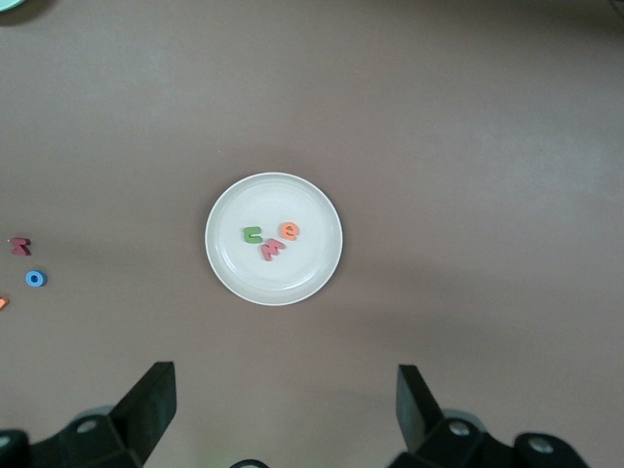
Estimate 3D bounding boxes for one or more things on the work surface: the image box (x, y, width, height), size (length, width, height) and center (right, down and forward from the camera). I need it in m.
- white plate: [205, 173, 137, 133], [0.195, 0.195, 0.017], [-0.056, 0.010, 0.565] m

